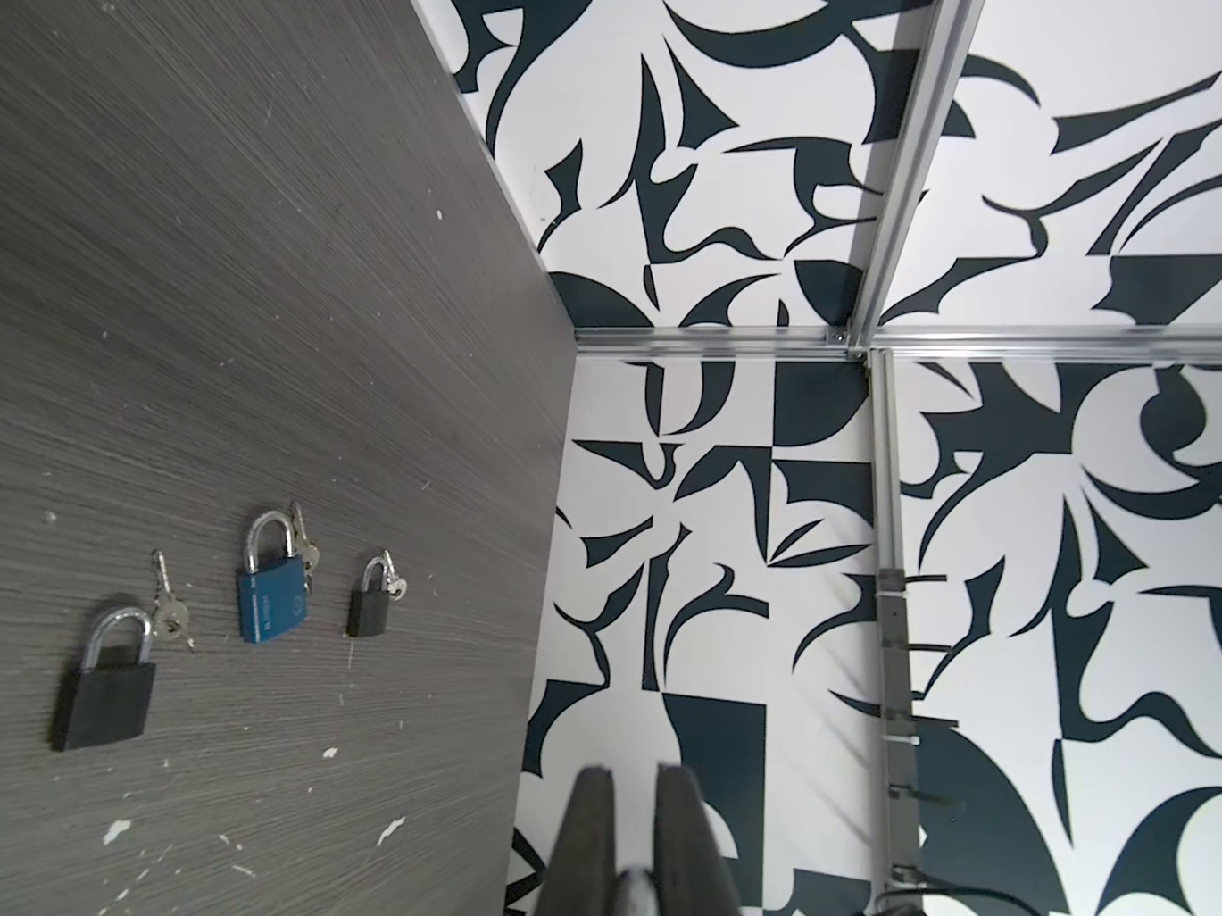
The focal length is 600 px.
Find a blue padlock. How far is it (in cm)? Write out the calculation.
Location: (270, 591)
Endpoints: (240, 576), (306, 576)
Size in the image = 306 − 240 = 66 px
Real size ≈ 3.4 cm
Distance from the camera = focal length × real size / size in the image = 600 × 3.4 / 66 = 30.9 cm
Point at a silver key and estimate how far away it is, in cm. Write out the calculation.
Location: (169, 610)
Endpoints: (161, 552), (174, 638)
Size in the image = √((174 − 161)² + (638 − 552)²) = 87 px
Real size ≈ 3.9 cm
Distance from the camera = focal length × real size / size in the image = 600 × 3.9 / 87 = 26.9 cm
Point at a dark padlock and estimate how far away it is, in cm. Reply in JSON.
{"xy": [103, 695], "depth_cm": 24.1}
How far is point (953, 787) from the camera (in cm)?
69.4
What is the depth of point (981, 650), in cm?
73.3
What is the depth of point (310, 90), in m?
0.357
